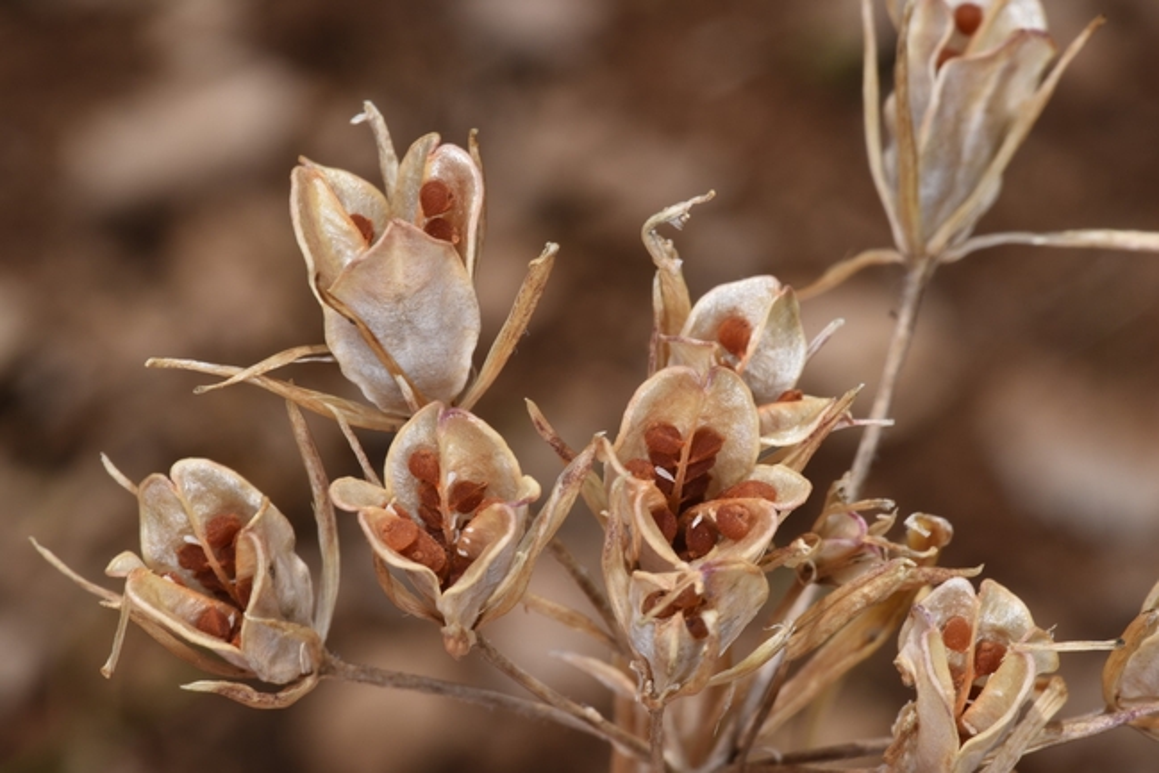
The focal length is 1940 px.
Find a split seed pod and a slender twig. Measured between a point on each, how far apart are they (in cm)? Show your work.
Split seed pod: at (216, 584), depth ≈ 7.7 cm
Slender twig: at (450, 691), depth ≈ 7.9 cm
Gap in the image plane ≈ 1.0 cm
Depth gap = 7.9 - 7.7 = 0.2 cm
Straight-line distance = sqrt(gap in the image plane^2 + depth gap^2) = sqrt(1.0^2 + 0.2^2) = 1.0 cm
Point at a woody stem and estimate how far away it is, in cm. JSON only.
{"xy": [890, 372], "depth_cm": 9.1}
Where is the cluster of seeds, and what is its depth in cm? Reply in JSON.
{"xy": [692, 490], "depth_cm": 7.5}
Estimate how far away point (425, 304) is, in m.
0.08
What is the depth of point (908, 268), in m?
0.10
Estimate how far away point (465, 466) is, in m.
0.07
